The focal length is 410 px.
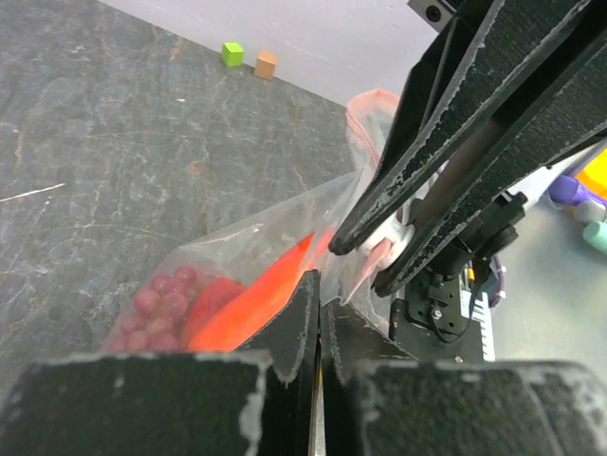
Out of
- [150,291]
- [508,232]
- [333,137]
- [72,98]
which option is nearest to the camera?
[150,291]

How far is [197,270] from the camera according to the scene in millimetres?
408

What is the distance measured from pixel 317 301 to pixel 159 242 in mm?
342

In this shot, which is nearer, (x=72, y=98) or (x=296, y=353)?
(x=296, y=353)

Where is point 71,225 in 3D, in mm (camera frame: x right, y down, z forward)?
(-220, -2, 401)

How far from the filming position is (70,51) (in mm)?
549

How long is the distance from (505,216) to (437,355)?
16.5 centimetres

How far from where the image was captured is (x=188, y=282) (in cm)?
39.5

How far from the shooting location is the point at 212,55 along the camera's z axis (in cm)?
64.8

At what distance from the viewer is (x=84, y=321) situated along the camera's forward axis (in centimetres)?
35.2

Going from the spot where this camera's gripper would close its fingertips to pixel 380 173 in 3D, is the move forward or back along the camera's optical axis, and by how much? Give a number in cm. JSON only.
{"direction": "back", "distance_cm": 2.8}

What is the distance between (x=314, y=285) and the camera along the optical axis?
124mm

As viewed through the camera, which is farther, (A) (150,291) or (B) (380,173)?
(A) (150,291)

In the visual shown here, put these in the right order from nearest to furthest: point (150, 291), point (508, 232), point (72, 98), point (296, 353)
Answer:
point (296, 353) → point (150, 291) → point (508, 232) → point (72, 98)

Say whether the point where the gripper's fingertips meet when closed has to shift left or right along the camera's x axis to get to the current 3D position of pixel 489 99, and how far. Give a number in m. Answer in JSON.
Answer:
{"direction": "right", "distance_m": 0.035}

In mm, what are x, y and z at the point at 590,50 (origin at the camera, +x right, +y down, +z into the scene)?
(59, -37, 81)

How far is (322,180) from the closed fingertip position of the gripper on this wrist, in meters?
0.412

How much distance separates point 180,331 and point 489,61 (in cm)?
34.2

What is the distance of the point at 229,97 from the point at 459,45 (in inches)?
20.46

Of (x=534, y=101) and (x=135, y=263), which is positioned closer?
(x=534, y=101)

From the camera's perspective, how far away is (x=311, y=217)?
0.496m

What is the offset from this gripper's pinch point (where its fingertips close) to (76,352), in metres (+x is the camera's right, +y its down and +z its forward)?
(-0.188, 0.081, 0.187)

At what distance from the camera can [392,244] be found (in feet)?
0.350

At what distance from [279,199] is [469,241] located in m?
0.227

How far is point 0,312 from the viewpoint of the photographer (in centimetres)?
33.8

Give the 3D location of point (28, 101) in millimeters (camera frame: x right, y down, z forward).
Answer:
(-309, -143, 476)

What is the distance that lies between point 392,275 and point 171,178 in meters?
0.410
